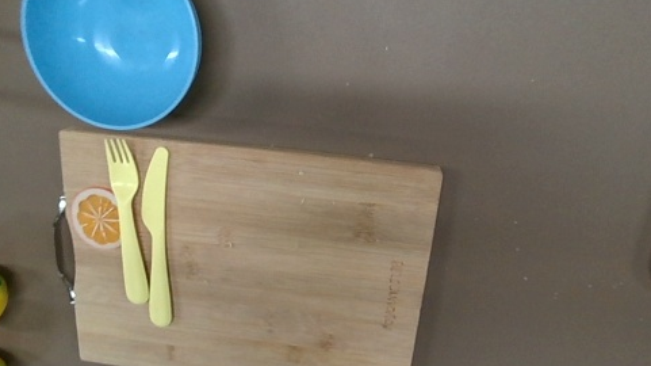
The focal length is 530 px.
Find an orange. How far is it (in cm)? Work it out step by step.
Pixel: (92, 208)
Edge pixels: (91, 187), (96, 245)
Apparent size = √((96 − 91)² + (245 − 187)²) = 58 px
Real size ≈ 5.4 cm
Depth = focal length × real size ÷ apparent size = 530 × 5.4 ÷ 58 = 49.3 cm
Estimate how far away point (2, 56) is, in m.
0.45
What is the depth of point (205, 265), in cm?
47.8
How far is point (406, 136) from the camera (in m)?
0.43
